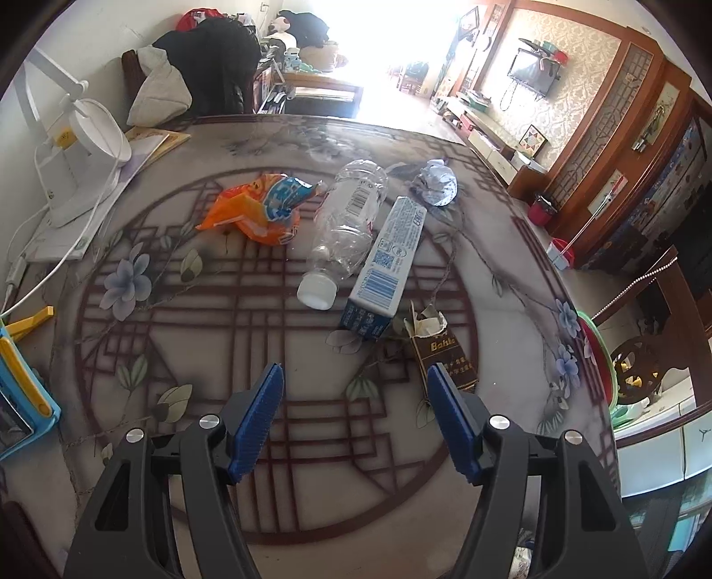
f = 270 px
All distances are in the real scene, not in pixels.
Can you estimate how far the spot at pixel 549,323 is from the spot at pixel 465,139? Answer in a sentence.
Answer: The estimated distance from the spot at pixel 549,323 to the spot at pixel 465,139 is 3.175 m.
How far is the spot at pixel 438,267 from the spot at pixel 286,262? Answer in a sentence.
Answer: The spot at pixel 438,267 and the spot at pixel 286,262 sit about 0.170 m from each other.
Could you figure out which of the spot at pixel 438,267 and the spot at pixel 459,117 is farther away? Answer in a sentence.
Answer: Of the spot at pixel 438,267 and the spot at pixel 459,117, the one with the larger depth is the spot at pixel 459,117.
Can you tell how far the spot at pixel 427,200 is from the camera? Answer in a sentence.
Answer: The spot at pixel 427,200 appears at a camera distance of 0.358 m.
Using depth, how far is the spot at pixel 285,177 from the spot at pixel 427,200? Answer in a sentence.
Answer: Between the spot at pixel 285,177 and the spot at pixel 427,200, the distance is 0.213 m.
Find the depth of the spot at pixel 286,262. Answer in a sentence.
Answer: The z-distance from the camera to the spot at pixel 286,262 is 0.263 m.
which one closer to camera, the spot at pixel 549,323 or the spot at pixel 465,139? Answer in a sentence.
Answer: Of the two, the spot at pixel 549,323 and the spot at pixel 465,139, the one nearest the camera is the spot at pixel 549,323.
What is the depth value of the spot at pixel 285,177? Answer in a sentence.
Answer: The depth at the spot at pixel 285,177 is 0.226 m.
